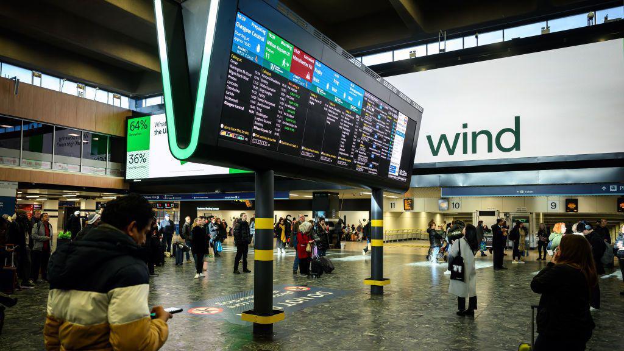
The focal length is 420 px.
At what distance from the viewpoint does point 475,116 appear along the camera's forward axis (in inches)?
651

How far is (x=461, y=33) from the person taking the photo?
19469mm

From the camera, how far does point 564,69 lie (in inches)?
591

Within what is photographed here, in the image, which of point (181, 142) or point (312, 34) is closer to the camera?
point (181, 142)

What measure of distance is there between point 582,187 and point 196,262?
13.4 meters

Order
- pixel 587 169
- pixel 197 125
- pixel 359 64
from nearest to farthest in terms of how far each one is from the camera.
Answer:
pixel 197 125 < pixel 359 64 < pixel 587 169

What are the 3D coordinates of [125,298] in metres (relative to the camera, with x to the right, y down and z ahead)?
(-0.80, 0.53, 1.81)

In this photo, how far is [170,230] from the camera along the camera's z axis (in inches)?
647

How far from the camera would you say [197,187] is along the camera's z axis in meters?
22.2

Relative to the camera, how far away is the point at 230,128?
4898 mm

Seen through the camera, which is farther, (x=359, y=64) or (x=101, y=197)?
(x=101, y=197)

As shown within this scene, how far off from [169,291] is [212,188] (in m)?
12.9

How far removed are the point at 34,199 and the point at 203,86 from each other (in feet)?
112

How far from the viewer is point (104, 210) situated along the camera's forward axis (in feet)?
6.92

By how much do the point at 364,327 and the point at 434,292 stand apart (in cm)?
372

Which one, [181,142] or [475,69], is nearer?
[181,142]

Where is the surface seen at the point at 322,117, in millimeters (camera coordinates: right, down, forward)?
(155, -891, 6566)

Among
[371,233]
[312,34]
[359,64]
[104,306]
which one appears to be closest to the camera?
[104,306]

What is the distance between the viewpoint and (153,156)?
22.2 metres

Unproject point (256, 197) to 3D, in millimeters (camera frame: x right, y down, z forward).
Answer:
(-791, 316, 6027)

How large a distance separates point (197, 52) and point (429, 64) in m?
15.0

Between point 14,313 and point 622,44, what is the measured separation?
17.9 metres

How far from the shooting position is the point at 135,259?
1.94 m
